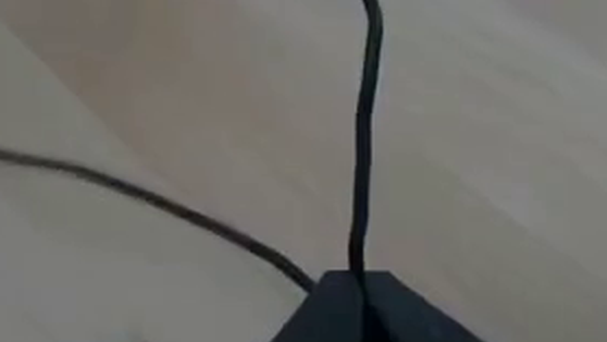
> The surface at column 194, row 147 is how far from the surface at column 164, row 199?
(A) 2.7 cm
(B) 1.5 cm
B
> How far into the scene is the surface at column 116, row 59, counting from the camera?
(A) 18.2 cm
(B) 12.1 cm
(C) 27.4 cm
A
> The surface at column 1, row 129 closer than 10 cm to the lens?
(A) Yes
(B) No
B
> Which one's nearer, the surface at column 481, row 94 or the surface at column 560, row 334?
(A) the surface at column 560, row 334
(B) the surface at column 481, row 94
A
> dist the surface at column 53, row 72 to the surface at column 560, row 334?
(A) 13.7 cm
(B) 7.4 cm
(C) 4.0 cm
A
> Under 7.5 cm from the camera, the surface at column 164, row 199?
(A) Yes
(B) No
B
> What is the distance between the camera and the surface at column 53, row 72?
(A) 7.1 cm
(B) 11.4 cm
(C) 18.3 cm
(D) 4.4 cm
C
